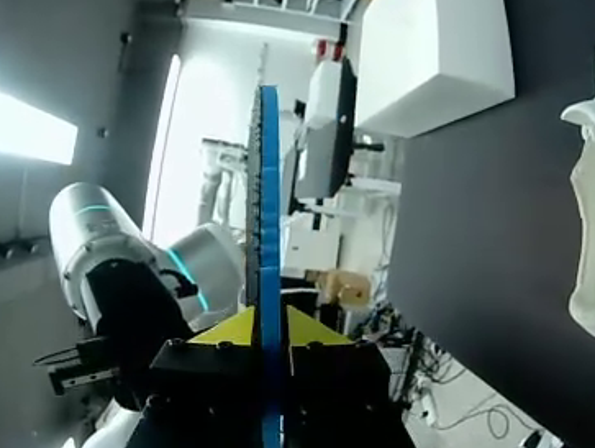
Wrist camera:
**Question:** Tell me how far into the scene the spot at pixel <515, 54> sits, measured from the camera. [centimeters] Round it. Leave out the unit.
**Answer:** 40

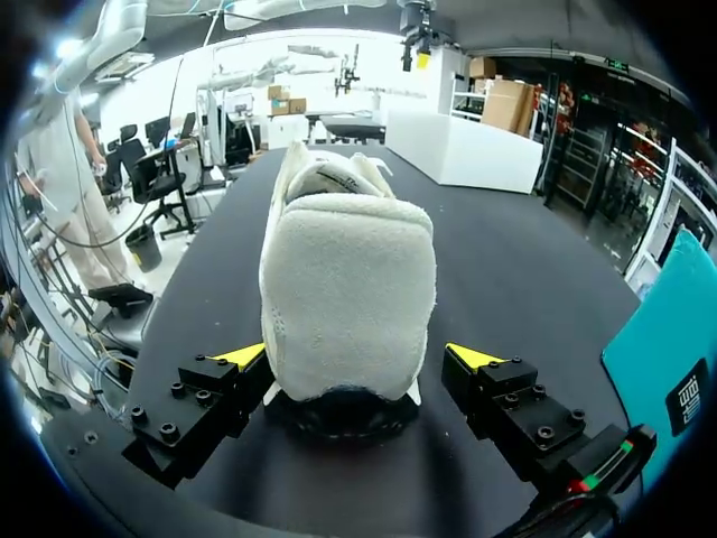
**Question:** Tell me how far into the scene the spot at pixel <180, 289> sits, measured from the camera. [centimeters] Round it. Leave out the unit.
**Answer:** 18

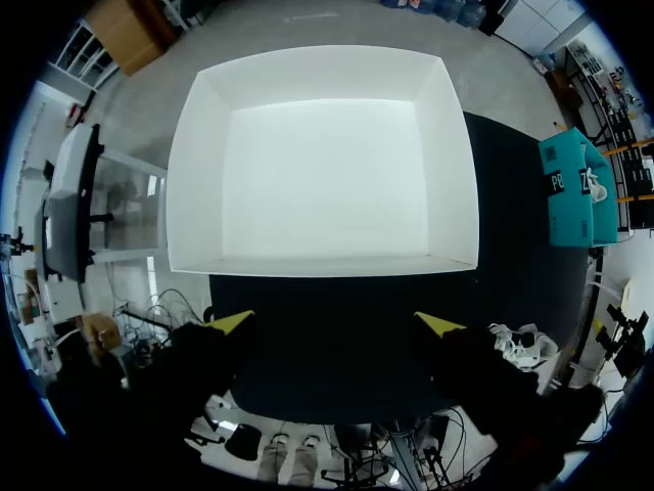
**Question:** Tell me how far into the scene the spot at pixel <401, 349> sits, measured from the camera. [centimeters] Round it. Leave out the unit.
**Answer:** 36

